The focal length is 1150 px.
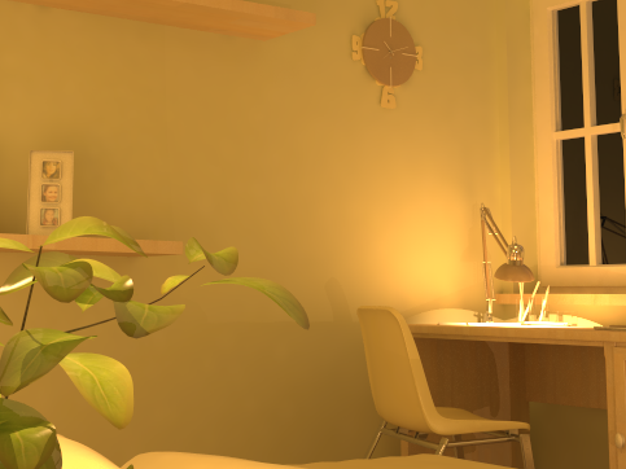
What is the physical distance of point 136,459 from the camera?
253 centimetres

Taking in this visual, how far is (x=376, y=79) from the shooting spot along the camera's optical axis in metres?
4.45

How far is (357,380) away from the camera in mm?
4340

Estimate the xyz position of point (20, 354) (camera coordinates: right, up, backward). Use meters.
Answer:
(-0.17, -0.07, -0.65)

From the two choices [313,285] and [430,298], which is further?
[430,298]

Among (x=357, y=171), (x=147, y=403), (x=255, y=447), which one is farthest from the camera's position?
(x=357, y=171)

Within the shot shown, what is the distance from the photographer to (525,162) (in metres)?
4.88

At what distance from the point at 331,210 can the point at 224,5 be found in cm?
96

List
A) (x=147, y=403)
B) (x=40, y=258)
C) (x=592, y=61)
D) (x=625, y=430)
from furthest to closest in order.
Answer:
1. (x=592, y=61)
2. (x=147, y=403)
3. (x=625, y=430)
4. (x=40, y=258)

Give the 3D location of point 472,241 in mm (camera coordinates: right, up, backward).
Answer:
(635, -24, -4743)

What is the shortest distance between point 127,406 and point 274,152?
3450 millimetres

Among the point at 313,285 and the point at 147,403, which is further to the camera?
the point at 313,285

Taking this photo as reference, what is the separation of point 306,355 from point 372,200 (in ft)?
2.16

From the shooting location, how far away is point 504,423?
363 centimetres

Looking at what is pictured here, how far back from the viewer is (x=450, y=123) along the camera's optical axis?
470 centimetres

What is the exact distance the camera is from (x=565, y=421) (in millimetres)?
4573

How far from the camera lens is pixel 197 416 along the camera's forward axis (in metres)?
3.91

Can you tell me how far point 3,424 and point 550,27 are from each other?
447cm

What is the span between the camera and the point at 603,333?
3568mm

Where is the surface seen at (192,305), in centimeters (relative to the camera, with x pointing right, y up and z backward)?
(-41, -24, -391)

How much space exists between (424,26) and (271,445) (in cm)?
176

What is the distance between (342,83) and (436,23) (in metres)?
0.57

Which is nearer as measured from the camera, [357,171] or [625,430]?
[625,430]
